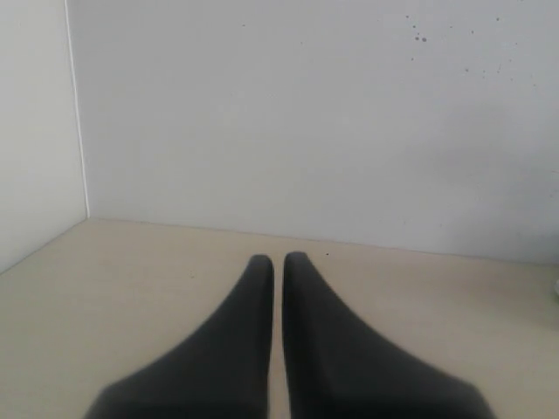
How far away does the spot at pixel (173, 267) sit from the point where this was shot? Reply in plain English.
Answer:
From where the picture was taken, the spot at pixel (173, 267) is about 604 mm away.
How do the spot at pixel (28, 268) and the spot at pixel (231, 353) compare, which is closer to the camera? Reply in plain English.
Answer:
Comparing the spot at pixel (28, 268) with the spot at pixel (231, 353), the nearer to the camera is the spot at pixel (231, 353).
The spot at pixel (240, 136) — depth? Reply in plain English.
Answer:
The camera's distance to the spot at pixel (240, 136) comes out to 663 mm.
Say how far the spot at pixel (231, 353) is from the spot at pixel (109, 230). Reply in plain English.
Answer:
The segment joining the spot at pixel (231, 353) and the spot at pixel (109, 230) has a length of 706 mm.
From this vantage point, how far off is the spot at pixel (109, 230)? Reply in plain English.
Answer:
Along the camera's viewing axis, the spot at pixel (109, 230) is 718 mm out.
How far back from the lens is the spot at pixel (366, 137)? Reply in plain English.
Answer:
The spot at pixel (366, 137) has a depth from the camera of 631 mm.
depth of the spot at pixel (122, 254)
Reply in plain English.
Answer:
The camera's distance to the spot at pixel (122, 254) comes out to 639 mm.
